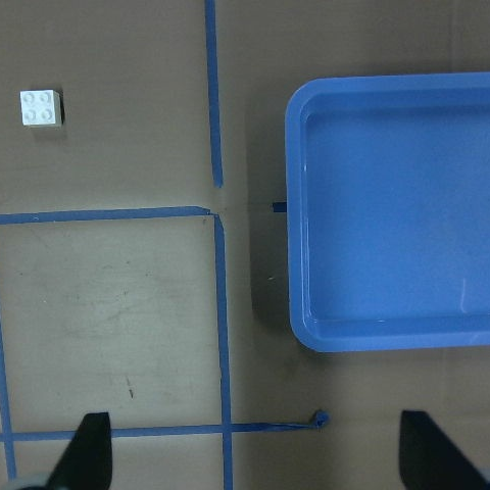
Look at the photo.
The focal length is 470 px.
Operator: Please give the three-axis offset from the jaws to the blue tray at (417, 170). Use a full sentence.
Robot: The move that takes the tool tip to the blue tray, in its own frame, is 18.4 cm to the right, 9.8 cm up and 33.7 cm forward.
